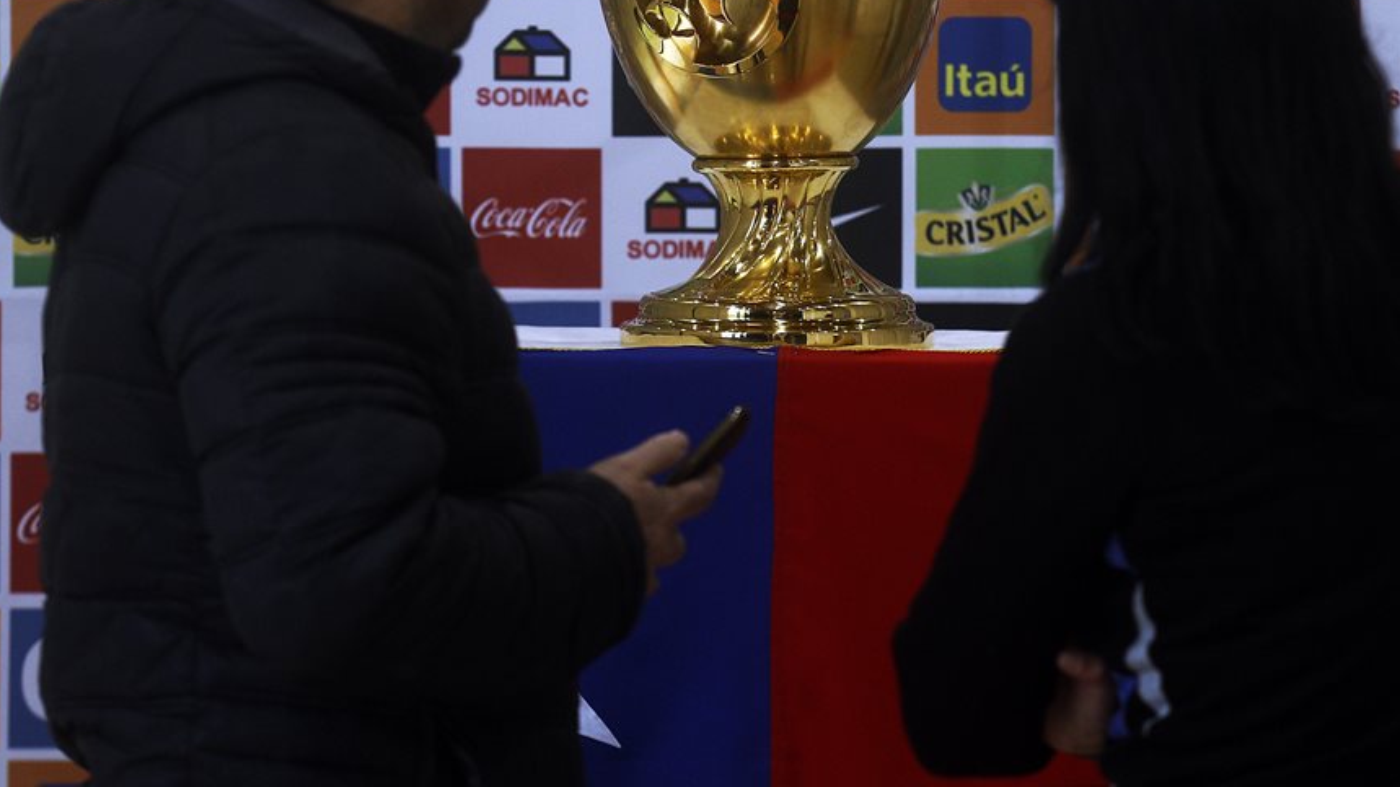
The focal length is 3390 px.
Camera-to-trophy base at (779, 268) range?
2.75 meters.
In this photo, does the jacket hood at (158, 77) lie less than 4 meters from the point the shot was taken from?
Yes.
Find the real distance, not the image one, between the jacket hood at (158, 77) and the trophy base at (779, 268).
0.84 meters.
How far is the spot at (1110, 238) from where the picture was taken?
2.05 meters.
